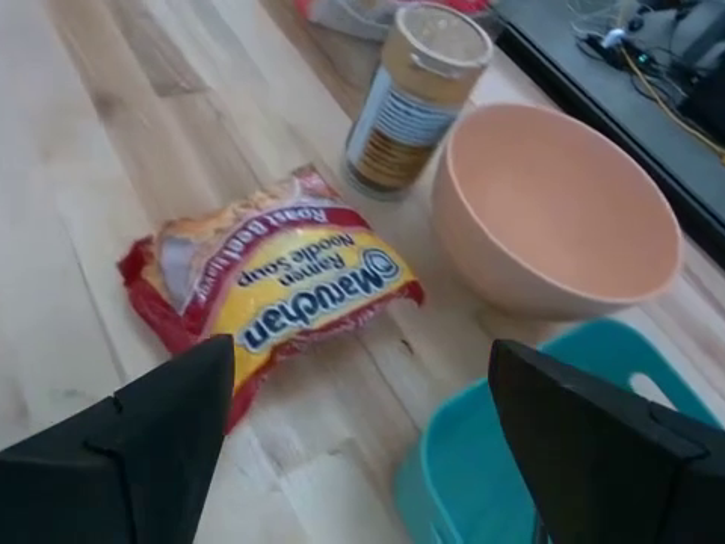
The point at x=416, y=50 and the point at x=144, y=445 differ in depth, and the closer of them is the point at x=144, y=445.
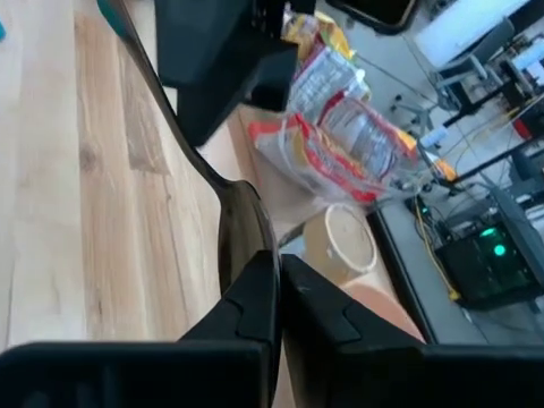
The point at x=532, y=234 and the point at x=431, y=127 differ in depth, and the closer of them is the point at x=532, y=234.
